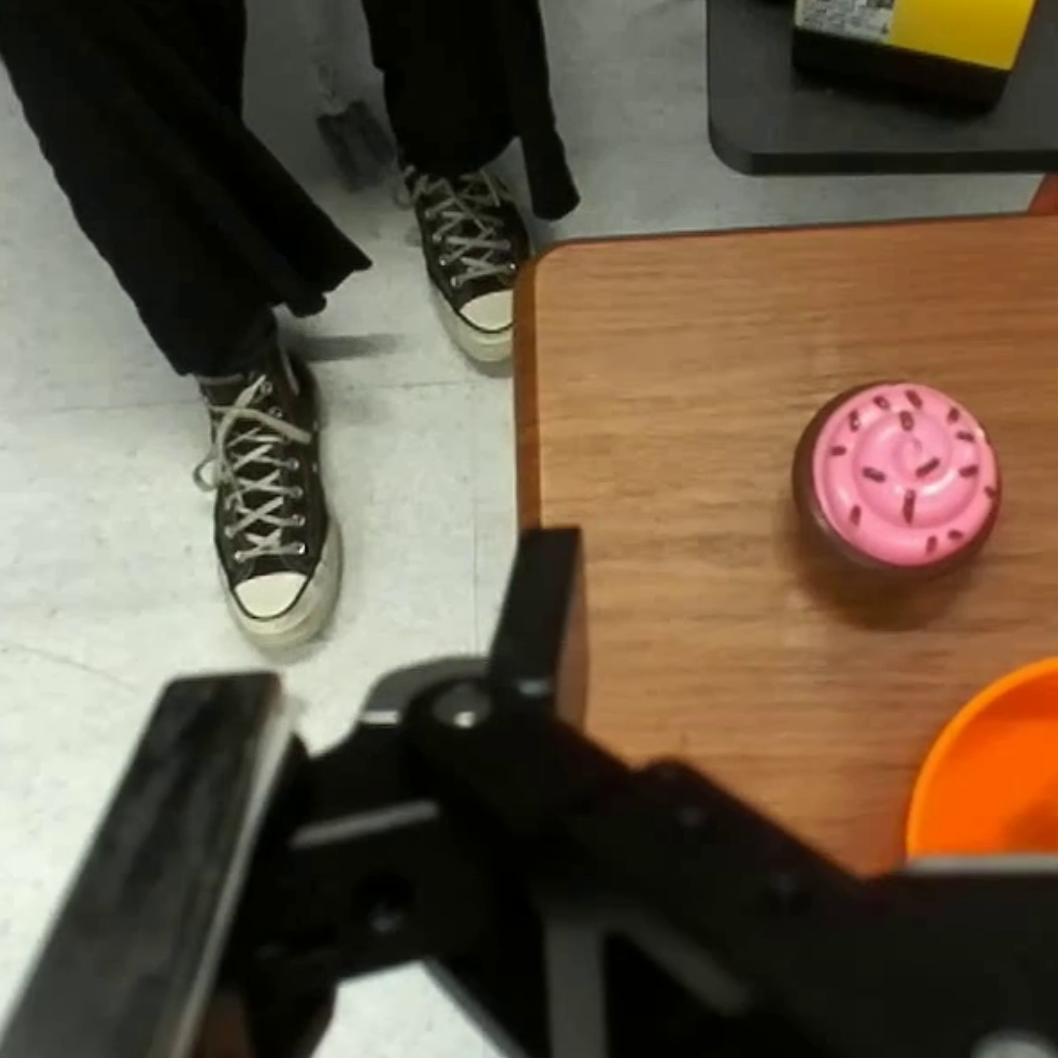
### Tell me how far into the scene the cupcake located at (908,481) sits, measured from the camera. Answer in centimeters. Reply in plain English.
The z-distance from the camera to the cupcake located at (908,481) is 30.0 centimeters.

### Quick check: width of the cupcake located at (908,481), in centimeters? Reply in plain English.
The cupcake located at (908,481) is approximately 4.7 centimeters in width.

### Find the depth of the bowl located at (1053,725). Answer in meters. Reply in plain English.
Looking through the camera, the bowl located at (1053,725) is about 0.324 meters away.

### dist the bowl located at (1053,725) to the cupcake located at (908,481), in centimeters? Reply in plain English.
As the crow flies, the bowl located at (1053,725) to the cupcake located at (908,481) is 7.6 centimeters.

